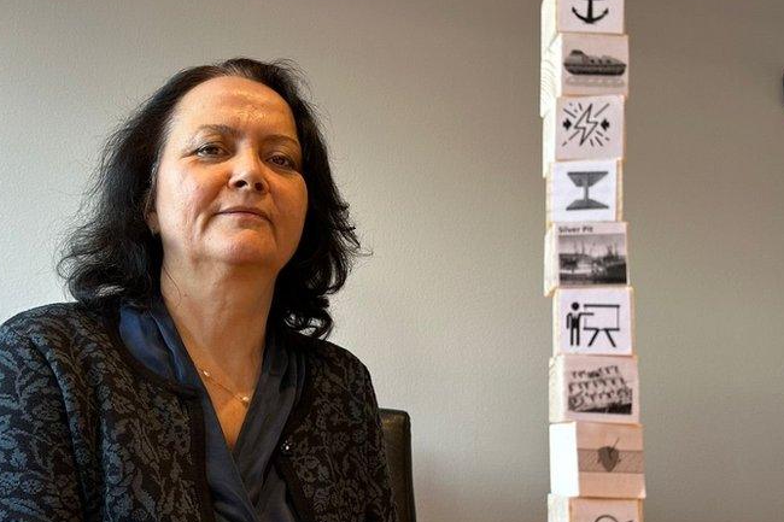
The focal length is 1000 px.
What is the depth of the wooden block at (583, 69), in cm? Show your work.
Edge pixels: (540, 73), (628, 72)
True size: about 6.1 cm
Size in pixels = sqrt((628 - 540)^2 + (73 - 72)^2) = 88 px
Distance from the camera = focal length * true size / size in pixels = 1000 * 6.1 / 88 = 69.3 cm
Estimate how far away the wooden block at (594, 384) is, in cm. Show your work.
Edge pixels: (548, 388), (639, 388)
True size: about 6.0 cm
Size in pixels = 639 - 548 = 91 px
Distance from the camera = focal length * true size / size in pixels = 1000 * 6.0 / 91 = 65.9 cm
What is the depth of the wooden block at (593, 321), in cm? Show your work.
Edge pixels: (553, 321), (633, 321)
True size: about 5.3 cm
Size in pixels = 633 - 553 = 80 px
Distance from the camera = focal length * true size / size in pixels = 1000 * 5.3 / 80 = 66.2 cm
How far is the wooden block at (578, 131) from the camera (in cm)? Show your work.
Edge pixels: (542, 136), (625, 136)
True size: about 5.7 cm
Size in pixels = 625 - 542 = 83 px
Distance from the camera = focal length * true size / size in pixels = 1000 * 5.7 / 83 = 68.7 cm
